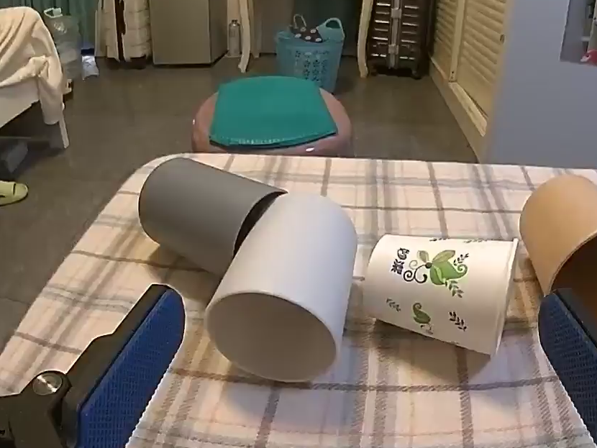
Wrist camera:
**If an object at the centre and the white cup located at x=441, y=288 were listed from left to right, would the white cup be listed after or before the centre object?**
after

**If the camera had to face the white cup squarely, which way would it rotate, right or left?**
right

